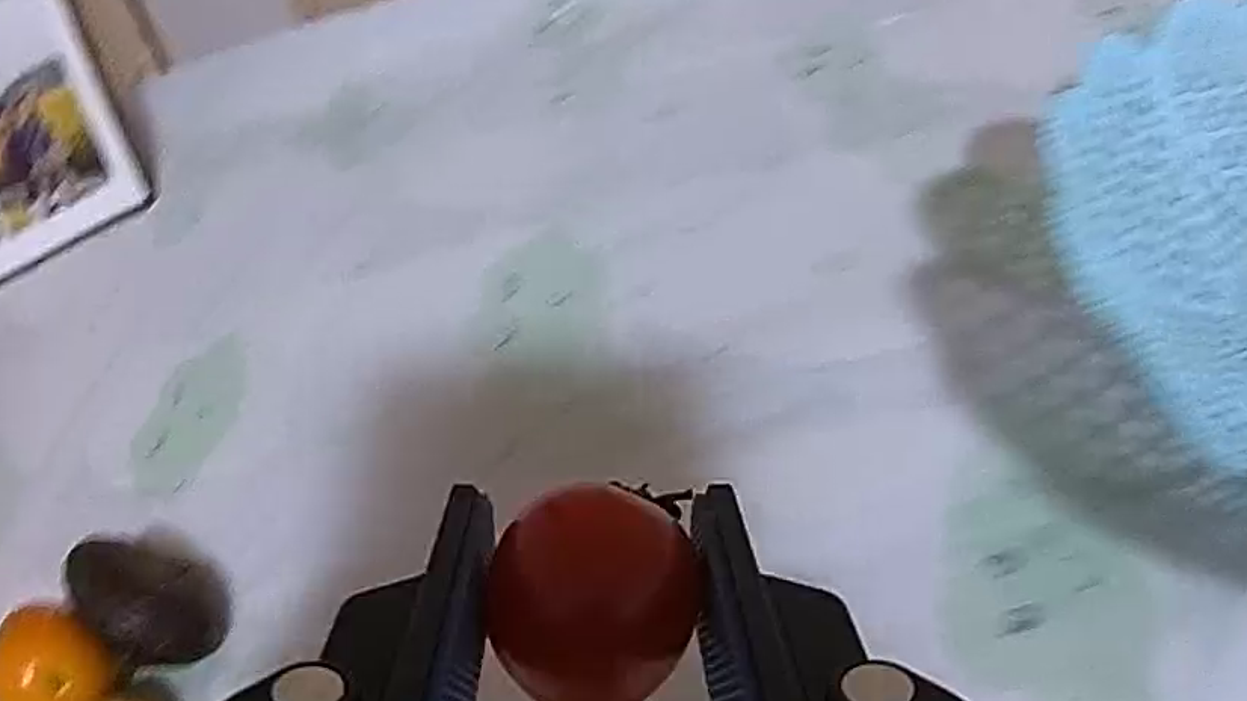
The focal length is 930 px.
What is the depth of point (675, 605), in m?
0.10
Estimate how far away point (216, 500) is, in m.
0.25
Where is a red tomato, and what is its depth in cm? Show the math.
Location: (597, 585)
Edges: (489, 567), (690, 634)
Apparent size = √((690 - 489)² + (634 - 567)²) = 212 px
Real size ≈ 2.5 cm
Distance from the camera = focal length · real size / apparent size = 930 · 2.5 / 212 = 11.0 cm
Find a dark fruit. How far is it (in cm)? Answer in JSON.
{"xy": [153, 605], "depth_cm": 19.3}
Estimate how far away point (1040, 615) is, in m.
0.16
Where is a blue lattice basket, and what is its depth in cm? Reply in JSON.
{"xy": [1193, 156], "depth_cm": 22.0}
